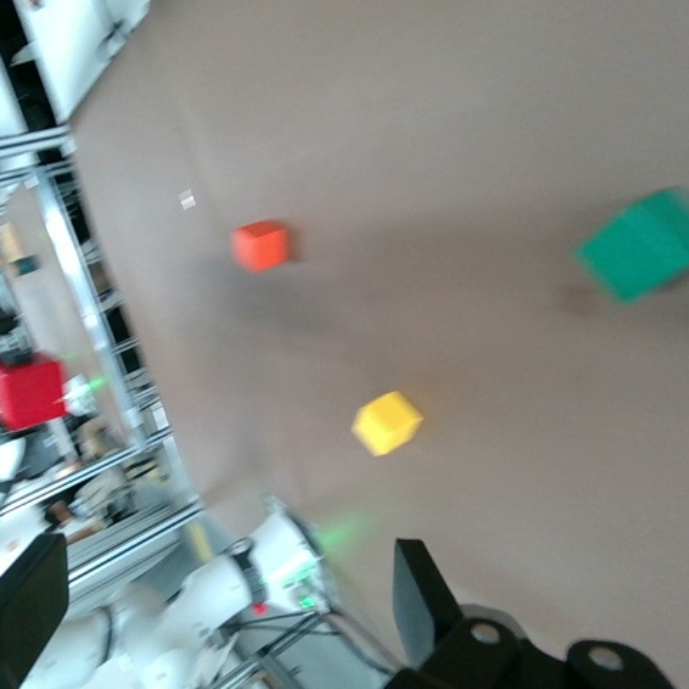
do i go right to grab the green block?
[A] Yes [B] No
[A] Yes
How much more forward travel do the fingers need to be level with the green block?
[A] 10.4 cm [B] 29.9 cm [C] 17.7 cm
[C] 17.7 cm
